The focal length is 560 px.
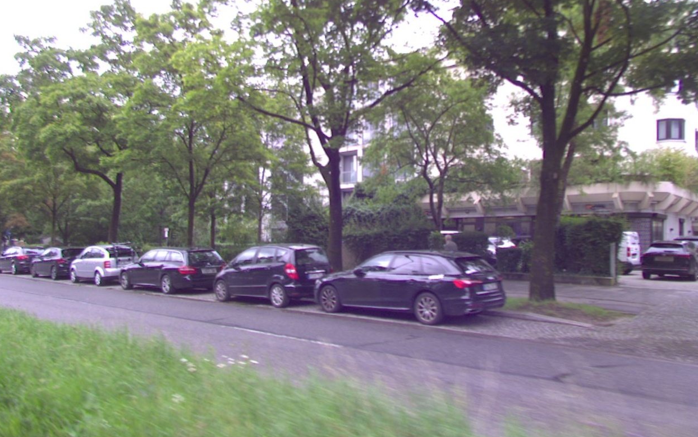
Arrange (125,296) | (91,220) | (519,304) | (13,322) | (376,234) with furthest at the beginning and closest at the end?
(91,220)
(376,234)
(125,296)
(519,304)
(13,322)

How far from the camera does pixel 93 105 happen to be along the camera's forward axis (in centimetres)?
2736

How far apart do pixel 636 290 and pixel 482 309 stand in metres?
8.56

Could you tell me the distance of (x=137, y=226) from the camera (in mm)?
57160

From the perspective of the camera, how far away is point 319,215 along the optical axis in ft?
104

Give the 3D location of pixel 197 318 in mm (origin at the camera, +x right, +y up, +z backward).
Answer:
(-3137, -2028, -11718)

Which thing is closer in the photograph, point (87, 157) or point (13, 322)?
point (13, 322)

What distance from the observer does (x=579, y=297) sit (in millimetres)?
14849

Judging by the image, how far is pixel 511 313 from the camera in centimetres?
1193

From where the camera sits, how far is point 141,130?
2481cm

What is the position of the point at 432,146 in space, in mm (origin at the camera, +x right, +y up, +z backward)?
(3364, 2806, -22420)

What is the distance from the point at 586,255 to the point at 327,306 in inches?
434

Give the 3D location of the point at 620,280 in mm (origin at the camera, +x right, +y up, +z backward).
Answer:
(9083, -2022, -18374)

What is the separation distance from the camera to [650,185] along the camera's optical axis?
26.2 m

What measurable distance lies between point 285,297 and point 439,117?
451 inches

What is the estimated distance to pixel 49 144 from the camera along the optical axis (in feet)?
82.1

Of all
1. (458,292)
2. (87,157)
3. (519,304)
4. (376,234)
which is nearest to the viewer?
(458,292)

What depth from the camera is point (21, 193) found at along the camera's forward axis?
1288 inches

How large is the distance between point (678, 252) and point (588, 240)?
3.72m

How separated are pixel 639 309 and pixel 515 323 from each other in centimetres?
356

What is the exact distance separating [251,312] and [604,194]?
20.4m

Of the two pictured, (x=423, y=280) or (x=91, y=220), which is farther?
(x=91, y=220)
